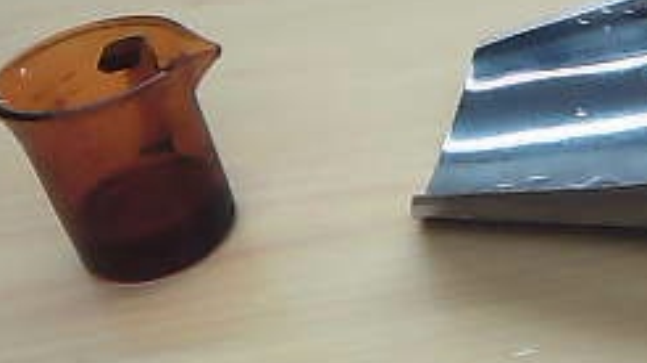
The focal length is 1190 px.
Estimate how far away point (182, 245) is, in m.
0.358
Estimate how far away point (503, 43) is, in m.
0.384
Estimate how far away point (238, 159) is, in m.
0.410
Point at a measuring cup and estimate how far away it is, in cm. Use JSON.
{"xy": [98, 103], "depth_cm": 32.4}
